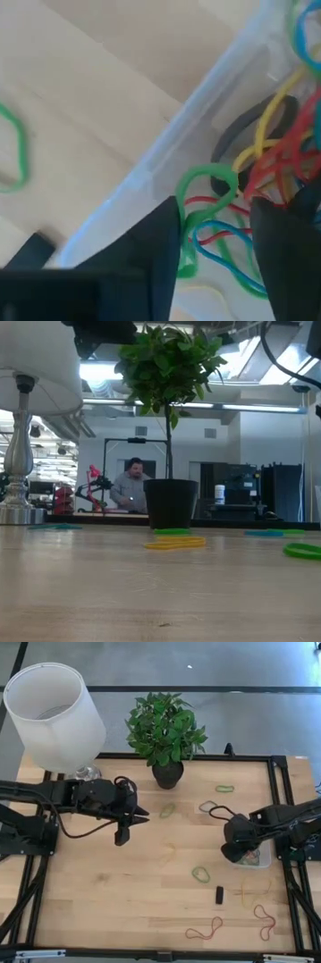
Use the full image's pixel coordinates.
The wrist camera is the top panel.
fingertip offset to the bin located at column 198, row 116 - left 0.005 metres, up 0.021 metres, forward 0.066 metres
